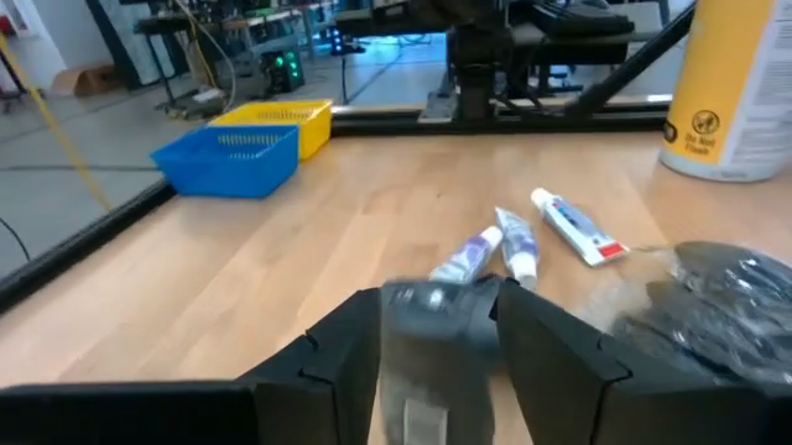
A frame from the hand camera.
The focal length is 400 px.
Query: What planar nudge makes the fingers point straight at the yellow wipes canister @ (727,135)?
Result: 11.8 inches right, 0.3 inches up.
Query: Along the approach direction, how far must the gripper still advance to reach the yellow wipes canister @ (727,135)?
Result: 11.3 inches.
